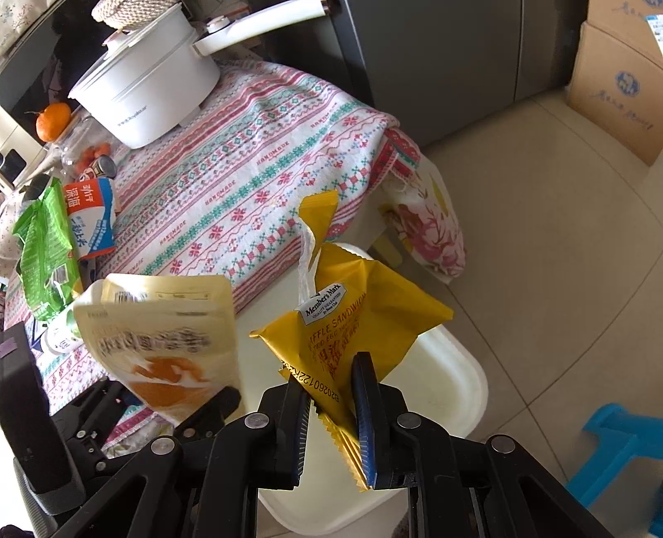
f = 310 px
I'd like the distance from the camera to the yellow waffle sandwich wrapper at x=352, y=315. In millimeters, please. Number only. 105
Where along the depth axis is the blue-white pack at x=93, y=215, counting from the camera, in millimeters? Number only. 332
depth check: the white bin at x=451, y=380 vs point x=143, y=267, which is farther point x=143, y=267
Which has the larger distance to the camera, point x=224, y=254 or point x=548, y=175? point x=548, y=175
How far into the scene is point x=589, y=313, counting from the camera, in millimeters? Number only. 429
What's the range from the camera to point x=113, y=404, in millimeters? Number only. 168
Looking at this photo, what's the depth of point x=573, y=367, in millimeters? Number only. 406
